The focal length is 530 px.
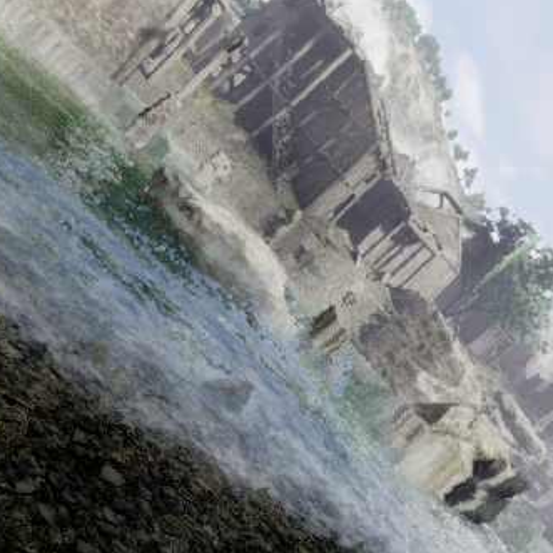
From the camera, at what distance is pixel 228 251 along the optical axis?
1624 cm

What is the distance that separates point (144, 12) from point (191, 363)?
16.7 meters

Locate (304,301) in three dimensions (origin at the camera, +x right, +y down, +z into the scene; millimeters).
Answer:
(1466, 1268, 25845)

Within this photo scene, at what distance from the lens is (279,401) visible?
13686mm

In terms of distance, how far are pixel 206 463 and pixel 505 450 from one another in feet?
57.3

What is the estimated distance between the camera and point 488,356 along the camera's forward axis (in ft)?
214

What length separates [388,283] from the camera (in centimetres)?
4177

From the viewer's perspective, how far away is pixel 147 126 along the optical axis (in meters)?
21.5

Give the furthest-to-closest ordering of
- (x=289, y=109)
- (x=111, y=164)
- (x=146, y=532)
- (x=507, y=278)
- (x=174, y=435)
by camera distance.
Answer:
(x=507, y=278) → (x=289, y=109) → (x=111, y=164) → (x=174, y=435) → (x=146, y=532)

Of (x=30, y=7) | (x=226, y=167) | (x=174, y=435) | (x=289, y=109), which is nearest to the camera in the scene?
(x=174, y=435)

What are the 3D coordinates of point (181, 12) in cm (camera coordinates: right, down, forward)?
(-361, -1028, 2225)

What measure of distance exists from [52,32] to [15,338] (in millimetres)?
16034

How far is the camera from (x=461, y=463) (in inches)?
755

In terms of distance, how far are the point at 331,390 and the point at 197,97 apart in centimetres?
2039

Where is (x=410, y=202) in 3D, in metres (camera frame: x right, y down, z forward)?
(10.78, -5.77, 42.25)

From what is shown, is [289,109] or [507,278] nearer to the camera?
[289,109]

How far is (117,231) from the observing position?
14.0m

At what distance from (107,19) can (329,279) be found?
1718cm

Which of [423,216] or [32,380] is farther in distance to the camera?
[423,216]

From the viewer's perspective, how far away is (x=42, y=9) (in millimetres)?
21013

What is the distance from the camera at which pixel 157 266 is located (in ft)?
47.4

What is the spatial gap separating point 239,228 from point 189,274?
3563mm

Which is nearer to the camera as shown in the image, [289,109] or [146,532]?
[146,532]
